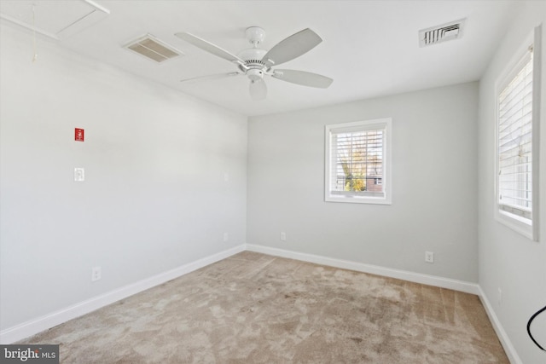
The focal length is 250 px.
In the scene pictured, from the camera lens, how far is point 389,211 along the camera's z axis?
3.32 meters

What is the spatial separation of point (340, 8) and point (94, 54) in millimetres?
2231

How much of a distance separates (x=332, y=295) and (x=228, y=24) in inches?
109

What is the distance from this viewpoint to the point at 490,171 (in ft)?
7.72

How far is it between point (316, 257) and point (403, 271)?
1175mm

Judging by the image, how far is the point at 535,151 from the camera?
4.51 ft

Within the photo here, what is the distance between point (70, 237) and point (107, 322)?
0.83 meters

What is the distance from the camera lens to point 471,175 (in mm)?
2854

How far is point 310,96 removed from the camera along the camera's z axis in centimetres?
339

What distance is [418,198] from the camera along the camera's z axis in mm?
3137

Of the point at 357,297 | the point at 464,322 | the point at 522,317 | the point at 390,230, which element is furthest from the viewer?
the point at 390,230

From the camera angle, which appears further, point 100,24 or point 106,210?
point 106,210

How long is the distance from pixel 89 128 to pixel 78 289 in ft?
4.96

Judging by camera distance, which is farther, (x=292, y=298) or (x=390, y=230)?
(x=390, y=230)

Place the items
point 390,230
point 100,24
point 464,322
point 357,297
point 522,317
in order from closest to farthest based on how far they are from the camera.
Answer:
point 522,317 < point 100,24 < point 464,322 < point 357,297 < point 390,230

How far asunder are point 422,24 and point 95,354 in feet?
11.0

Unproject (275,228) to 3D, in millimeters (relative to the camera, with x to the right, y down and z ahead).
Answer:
(50, 774, 4227)

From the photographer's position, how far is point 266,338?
201 cm

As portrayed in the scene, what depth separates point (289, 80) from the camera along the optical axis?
6.86ft

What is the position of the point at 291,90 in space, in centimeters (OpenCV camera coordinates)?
(23, -115, 317)

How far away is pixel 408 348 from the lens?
75.2 inches

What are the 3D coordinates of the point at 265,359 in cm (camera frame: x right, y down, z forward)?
(-5, 126, 178)

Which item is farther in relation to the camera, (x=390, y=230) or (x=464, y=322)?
(x=390, y=230)
